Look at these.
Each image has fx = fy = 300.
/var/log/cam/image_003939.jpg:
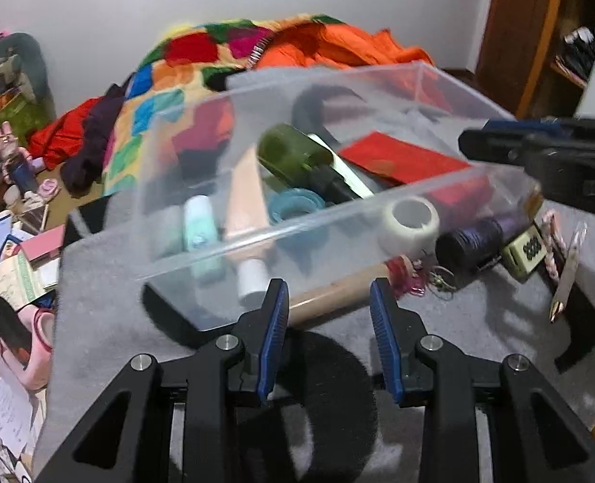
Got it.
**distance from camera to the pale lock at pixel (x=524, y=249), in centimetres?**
The pale lock at pixel (x=524, y=249) sits about 15.4 cm away.

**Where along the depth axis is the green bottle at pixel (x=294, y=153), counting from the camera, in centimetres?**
Roughly 20.2 cm.

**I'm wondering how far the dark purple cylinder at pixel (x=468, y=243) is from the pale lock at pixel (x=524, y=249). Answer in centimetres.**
Just about 5.4 cm.

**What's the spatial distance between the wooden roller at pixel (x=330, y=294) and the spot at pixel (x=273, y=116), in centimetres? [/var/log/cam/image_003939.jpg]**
Approximately 16.0 cm.

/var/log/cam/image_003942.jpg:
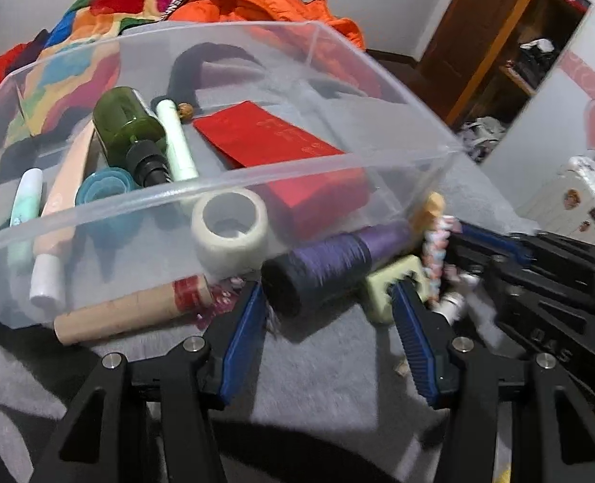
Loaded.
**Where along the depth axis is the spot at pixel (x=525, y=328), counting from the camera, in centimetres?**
I'd estimate 8.8 cm.

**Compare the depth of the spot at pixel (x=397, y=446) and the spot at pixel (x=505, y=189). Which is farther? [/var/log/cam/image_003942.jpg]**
The spot at pixel (x=505, y=189) is deeper.

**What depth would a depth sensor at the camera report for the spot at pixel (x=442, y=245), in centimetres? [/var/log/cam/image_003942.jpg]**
14.6 cm.

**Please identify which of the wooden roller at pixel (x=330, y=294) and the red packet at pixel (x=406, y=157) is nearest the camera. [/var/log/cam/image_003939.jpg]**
That's the wooden roller.

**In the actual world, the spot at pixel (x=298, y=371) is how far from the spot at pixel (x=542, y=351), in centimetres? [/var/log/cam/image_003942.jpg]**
I get 10.5 cm.

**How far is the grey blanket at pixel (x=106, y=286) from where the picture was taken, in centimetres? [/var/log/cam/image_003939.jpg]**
Maybe 18.6 cm.

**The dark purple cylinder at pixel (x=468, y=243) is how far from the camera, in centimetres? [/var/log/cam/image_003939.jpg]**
It's roughly 14.8 cm from the lens.

